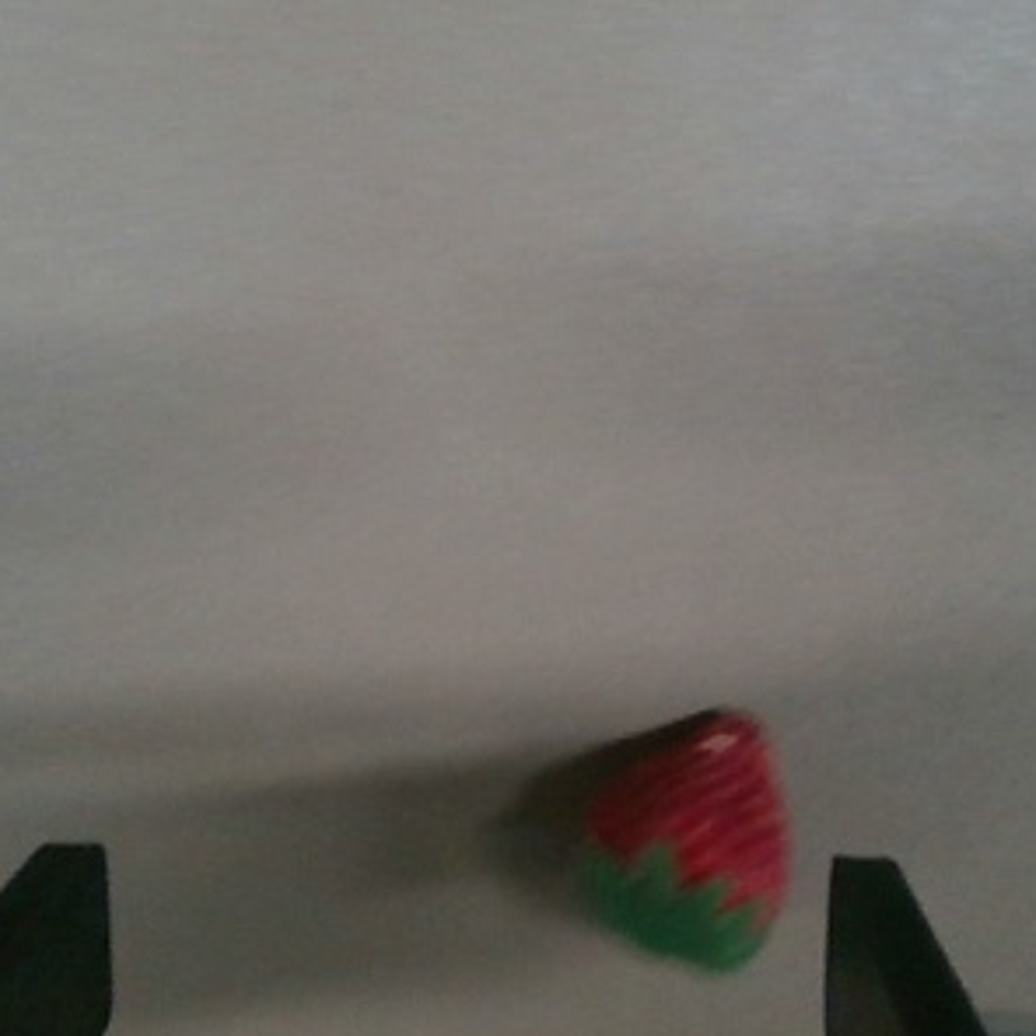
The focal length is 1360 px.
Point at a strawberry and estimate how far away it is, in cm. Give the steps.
Position in the image: (687, 845)
Edge pixels: (684, 729), (684, 957)
Size in the image = 957 - 729 = 228 px
True size: about 3.2 cm
Distance from the camera = focal length * true size / size in the image = 1360 * 3.2 / 228 = 19.1 cm
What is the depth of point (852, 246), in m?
0.202
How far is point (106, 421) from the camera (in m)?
0.196
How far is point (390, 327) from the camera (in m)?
0.197
